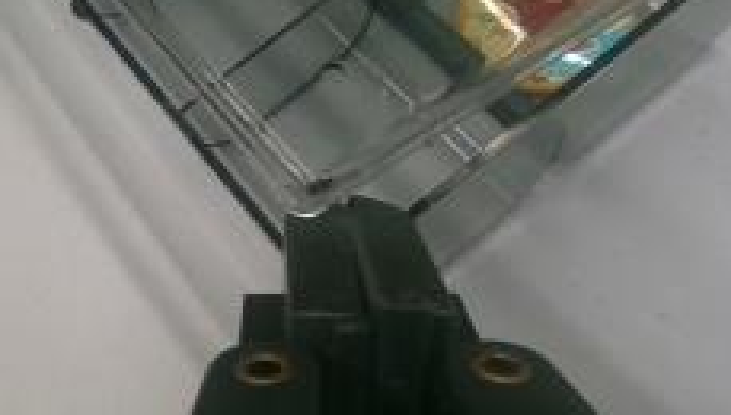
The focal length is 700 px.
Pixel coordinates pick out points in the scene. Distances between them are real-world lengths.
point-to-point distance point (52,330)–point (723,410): 15.0 cm.
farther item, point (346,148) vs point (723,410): Point (346,148).
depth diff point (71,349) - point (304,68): -2.5 cm.
